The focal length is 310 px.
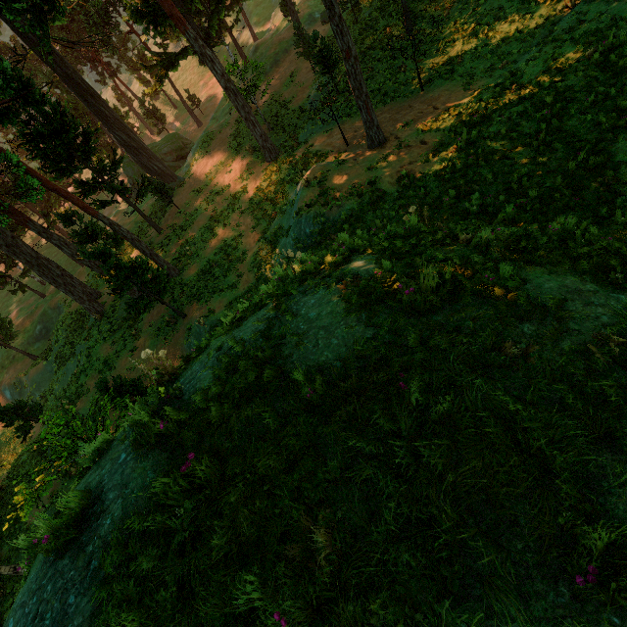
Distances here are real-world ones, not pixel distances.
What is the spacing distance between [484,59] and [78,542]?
20.3m

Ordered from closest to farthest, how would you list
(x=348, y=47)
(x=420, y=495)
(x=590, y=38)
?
(x=420, y=495), (x=590, y=38), (x=348, y=47)

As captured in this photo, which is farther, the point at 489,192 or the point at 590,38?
the point at 590,38

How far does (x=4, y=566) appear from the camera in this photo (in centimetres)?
1286

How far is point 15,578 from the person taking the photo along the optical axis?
13586mm

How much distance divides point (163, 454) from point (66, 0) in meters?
50.6

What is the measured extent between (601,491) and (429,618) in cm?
139

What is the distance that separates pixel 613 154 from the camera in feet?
24.4

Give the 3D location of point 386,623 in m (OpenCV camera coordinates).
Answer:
(0.46, 1.95, 1.97)

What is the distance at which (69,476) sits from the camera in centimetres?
1608

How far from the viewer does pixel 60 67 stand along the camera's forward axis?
22656mm

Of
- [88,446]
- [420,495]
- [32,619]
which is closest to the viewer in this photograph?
[420,495]

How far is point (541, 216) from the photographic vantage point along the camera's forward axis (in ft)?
23.4

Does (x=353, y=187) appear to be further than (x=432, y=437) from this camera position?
Yes

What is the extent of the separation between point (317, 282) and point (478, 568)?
4413 mm

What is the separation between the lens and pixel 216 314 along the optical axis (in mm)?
17250

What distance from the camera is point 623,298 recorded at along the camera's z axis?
3.41 meters

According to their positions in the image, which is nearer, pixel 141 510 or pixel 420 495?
pixel 420 495

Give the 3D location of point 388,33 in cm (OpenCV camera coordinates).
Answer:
(483, -1804, 2022)

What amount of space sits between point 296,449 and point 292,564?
3.02 feet

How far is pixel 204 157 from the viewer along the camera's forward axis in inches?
1225

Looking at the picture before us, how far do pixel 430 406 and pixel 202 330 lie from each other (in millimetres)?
15772

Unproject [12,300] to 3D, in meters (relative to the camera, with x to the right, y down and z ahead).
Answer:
(-38.68, -1.70, 40.25)
